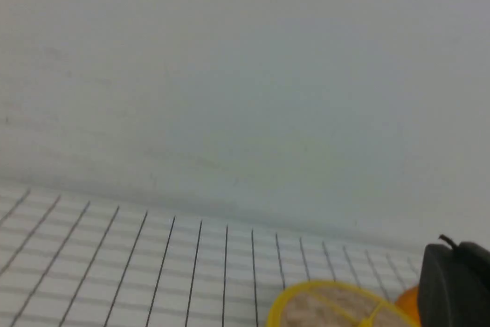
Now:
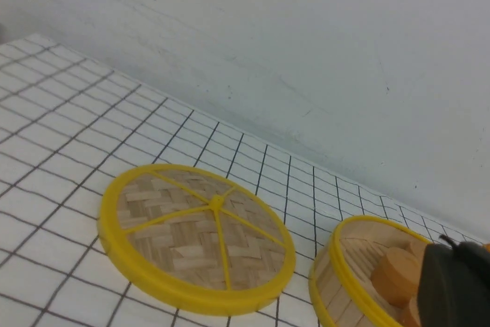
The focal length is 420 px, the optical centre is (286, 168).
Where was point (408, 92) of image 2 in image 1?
[323, 144]
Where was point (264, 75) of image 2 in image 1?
[182, 158]
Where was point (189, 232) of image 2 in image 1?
out of view
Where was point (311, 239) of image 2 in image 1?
[252, 321]
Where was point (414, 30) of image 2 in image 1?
[314, 90]
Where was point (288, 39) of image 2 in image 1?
[196, 121]
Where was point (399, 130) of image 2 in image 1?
[325, 179]
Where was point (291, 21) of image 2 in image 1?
[195, 105]
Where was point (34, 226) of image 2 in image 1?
out of view
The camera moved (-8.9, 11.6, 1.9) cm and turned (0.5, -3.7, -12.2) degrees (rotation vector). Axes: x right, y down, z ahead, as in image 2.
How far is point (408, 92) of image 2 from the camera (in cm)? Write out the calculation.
In image 1: (323, 144)
Lens distortion: small
Without the rotation = (323, 144) rotated by (-0.5, 3.7, 12.2) degrees = (354, 159)
Shift in y = 159 - 92 = 67 px
Pixels from centre = 159 - 168 = -9 px
Depth = (focal length * move down - pixels from centre * move ahead) / shift = (420 * 11.6 - (-9) * 1.9) / 67 = (4872 - (-17.1)) / 67 = 4889.1 / 67 = 73.0 cm
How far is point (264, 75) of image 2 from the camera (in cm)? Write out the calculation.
In image 1: (182, 158)
Lens distortion: small
Without the rotation = (182, 158) rotated by (-0.5, 3.7, 12.2) degrees = (214, 143)
Shift in y = 143 - 75 = 68 px
Pixels from centre = 143 - 168 = -25 px
Depth = (focal length * move down - pixels from centre * move ahead) / shift = (420 * 11.6 - (-25) * 1.9) / 68 = (4872 - (-47.5)) / 68 = 4919.5 / 68 = 72.3 cm
